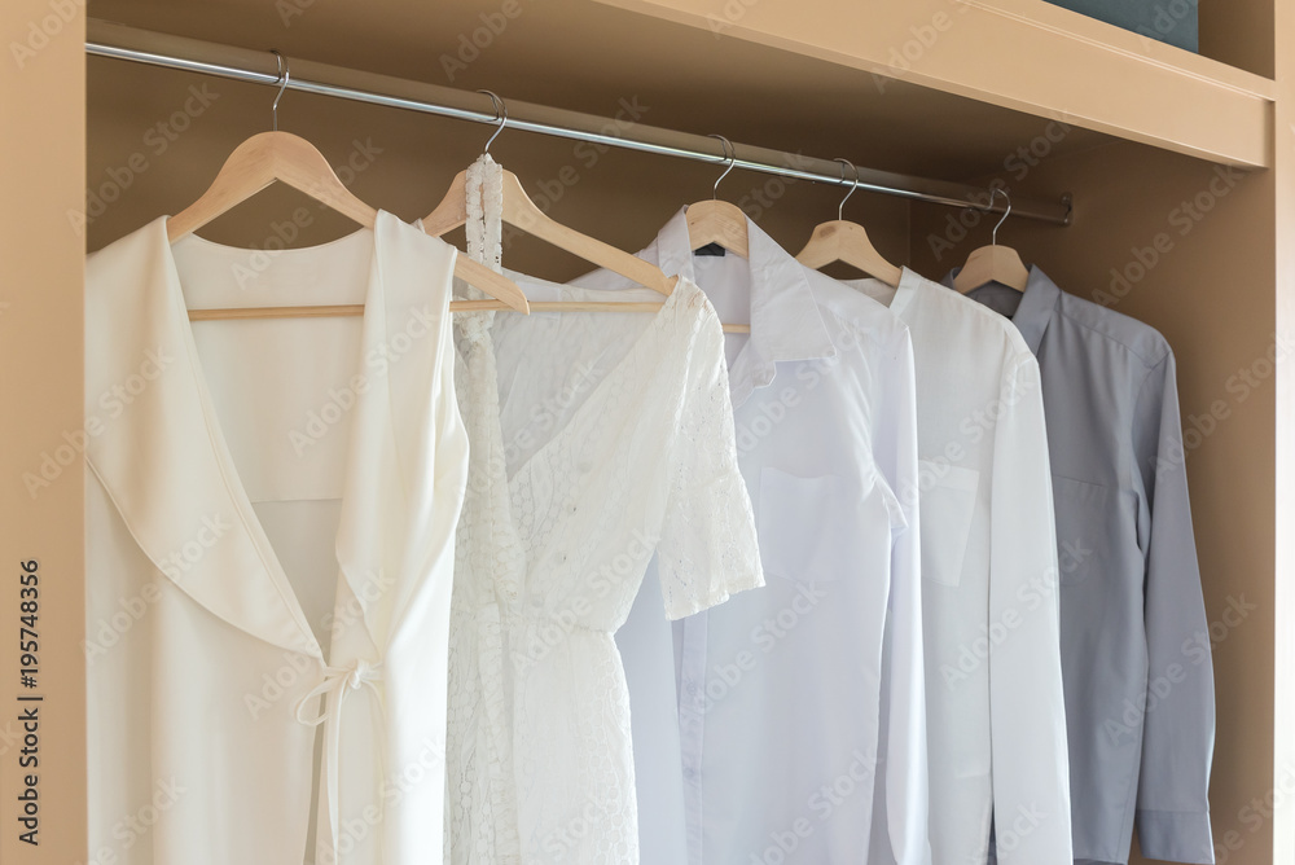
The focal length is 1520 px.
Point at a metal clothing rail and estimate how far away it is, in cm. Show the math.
Pixel: (521, 119)
Endpoints: (86, 42), (1065, 213)
Size in pixels = sqrt((1065 - 86)^2 + (213 - 42)^2) = 994 px
Actual size: about 120.6 cm
Distance from the camera = focal length * actual size / size in pixels = 1520 * 120.6 / 994 = 184.4 cm
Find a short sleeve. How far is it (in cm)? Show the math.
Pixel: (706, 486)
Endpoints: (698, 292), (706, 607)
Size in pixels = sqrt((706 - 698)^2 + (607 - 292)^2) = 315 px
Actual size: about 37.3 cm
Distance from the camera = focal length * actual size / size in pixels = 1520 * 37.3 / 315 = 180.0 cm
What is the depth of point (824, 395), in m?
2.018
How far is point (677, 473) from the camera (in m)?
1.798
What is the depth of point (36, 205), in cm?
134.8
